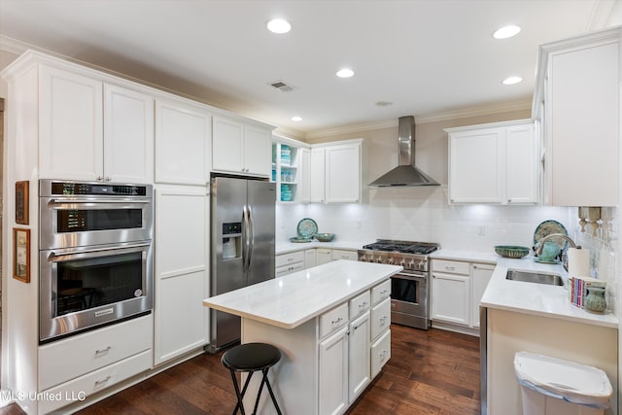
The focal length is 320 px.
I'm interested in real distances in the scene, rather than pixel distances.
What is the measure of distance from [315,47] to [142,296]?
2.46 metres

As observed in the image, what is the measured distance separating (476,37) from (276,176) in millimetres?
2922

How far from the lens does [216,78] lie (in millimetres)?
3168

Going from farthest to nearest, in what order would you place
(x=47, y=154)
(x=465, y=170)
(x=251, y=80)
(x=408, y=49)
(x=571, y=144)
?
1. (x=465, y=170)
2. (x=251, y=80)
3. (x=408, y=49)
4. (x=47, y=154)
5. (x=571, y=144)

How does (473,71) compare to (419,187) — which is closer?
(473,71)

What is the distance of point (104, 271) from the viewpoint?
2.43 metres

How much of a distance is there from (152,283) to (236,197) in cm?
114

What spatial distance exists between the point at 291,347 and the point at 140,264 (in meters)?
1.53

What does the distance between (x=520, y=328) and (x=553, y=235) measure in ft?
2.34

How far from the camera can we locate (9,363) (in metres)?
2.40

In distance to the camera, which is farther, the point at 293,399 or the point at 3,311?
the point at 3,311

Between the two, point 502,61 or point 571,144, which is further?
point 502,61

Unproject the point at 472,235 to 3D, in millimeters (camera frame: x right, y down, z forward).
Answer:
(2096, 365, 4164)

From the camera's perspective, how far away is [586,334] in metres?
1.80

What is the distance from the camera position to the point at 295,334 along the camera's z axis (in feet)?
6.23

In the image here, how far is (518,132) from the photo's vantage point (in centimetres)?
361

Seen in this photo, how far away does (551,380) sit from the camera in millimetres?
1589

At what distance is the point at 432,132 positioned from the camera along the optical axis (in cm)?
446

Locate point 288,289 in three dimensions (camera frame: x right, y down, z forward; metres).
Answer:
(-0.16, 0.56, 2.21)

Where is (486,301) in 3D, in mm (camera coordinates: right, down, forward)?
(1106, 594, 2027)

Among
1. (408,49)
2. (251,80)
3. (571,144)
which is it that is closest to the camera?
(571,144)

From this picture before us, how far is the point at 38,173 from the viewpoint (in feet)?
6.88

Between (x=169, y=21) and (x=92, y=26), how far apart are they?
559 millimetres
